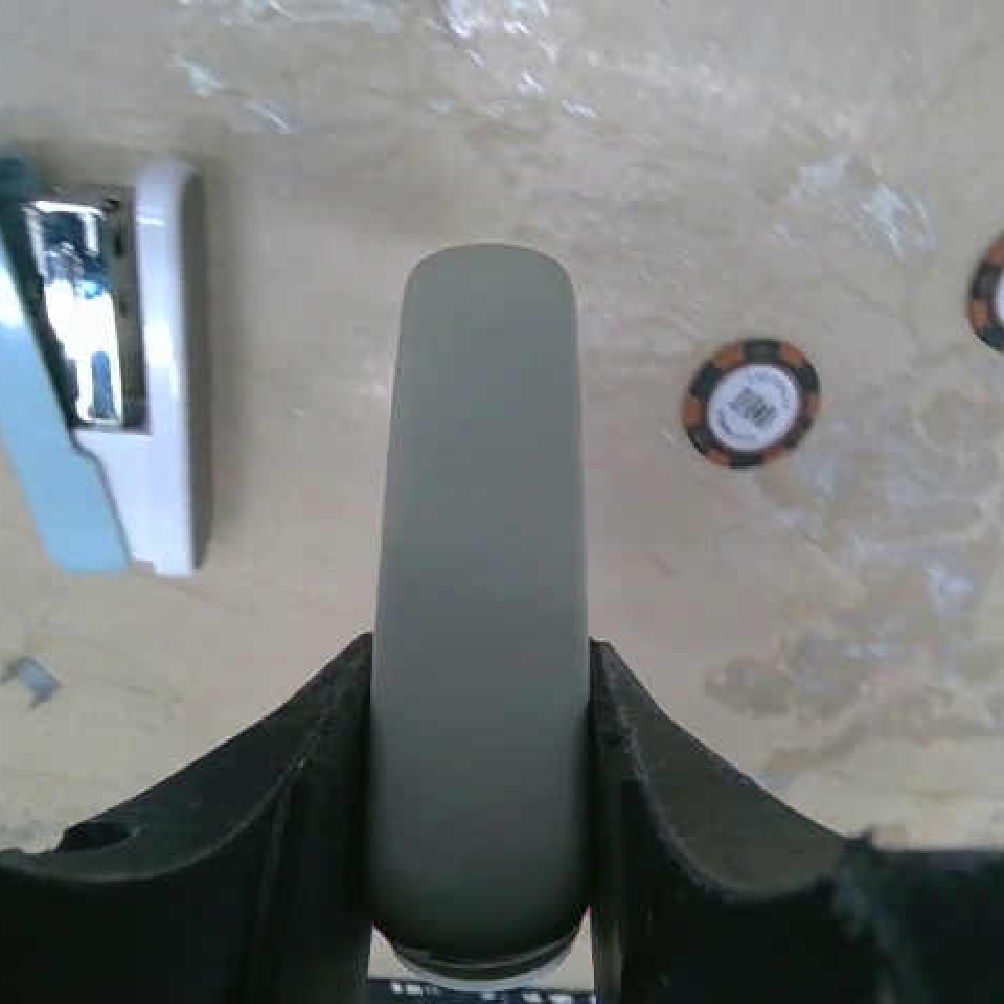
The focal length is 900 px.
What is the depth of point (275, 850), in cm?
7.8
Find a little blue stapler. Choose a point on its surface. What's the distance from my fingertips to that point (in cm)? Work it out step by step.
Where the fingertips would meet: pixel (486, 658), depth ≈ 14.8 cm
Little blue stapler: pixel (67, 262), depth ≈ 19.4 cm
Forward = object depth - fingertip depth = 19.4 - 14.8 = 4.6 cm
Right of the fingertips ≈ -9.4 cm
Down from the fingertips ≈ -7.8 cm
Distance = sqrt(forward^2 + right^2 + down^2) = sqrt(4.6^2 + (-9.4)^2 + (-7.8)^2) = 13.1 cm
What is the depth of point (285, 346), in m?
0.23
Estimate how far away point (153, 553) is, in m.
0.23
